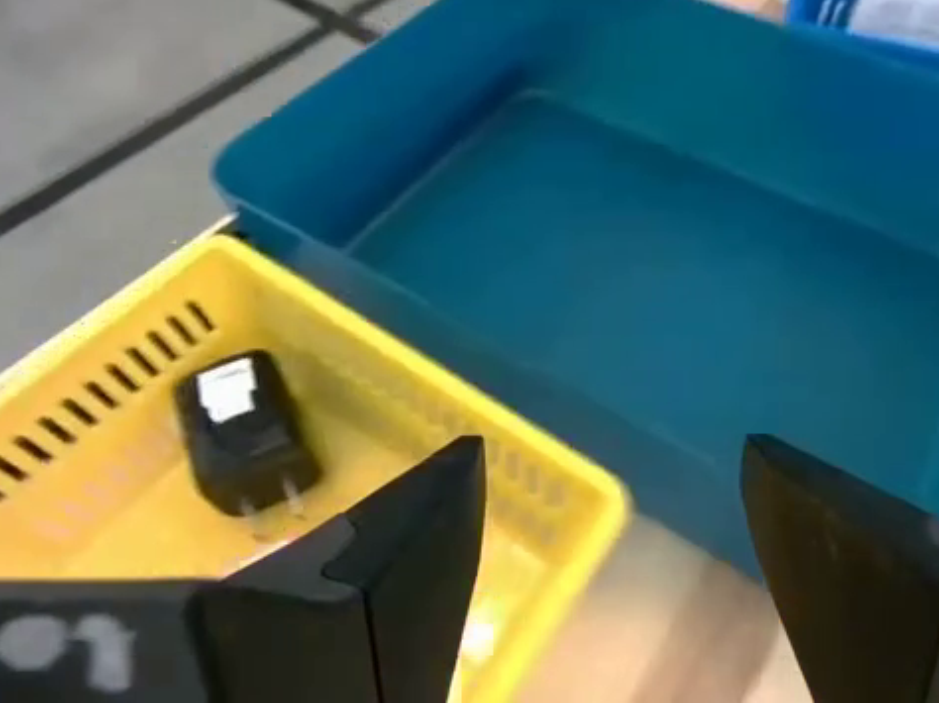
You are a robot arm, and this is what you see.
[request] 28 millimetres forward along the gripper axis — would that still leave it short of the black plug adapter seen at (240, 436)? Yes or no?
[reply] Yes
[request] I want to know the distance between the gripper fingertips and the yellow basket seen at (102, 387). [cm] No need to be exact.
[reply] 16 centimetres, roughly.
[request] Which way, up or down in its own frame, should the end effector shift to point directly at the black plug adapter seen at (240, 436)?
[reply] In the tool frame, the vertical direction toward the black plug adapter seen at (240, 436) is down.
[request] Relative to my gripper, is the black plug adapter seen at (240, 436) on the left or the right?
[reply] It's left for the black plug adapter seen at (240, 436).
